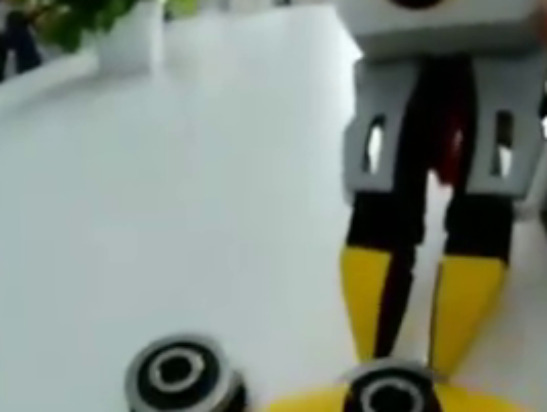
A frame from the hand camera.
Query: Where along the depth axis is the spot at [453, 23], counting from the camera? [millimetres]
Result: Approximately 133 millimetres
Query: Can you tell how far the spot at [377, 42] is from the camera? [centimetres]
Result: Approximately 15.5 centimetres
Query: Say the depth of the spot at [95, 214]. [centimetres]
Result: Approximately 29.6 centimetres
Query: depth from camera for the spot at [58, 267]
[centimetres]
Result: Approximately 24.2 centimetres
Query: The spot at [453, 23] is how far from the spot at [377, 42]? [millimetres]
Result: Approximately 32 millimetres
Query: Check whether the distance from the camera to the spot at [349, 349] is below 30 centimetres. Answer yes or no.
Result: Yes
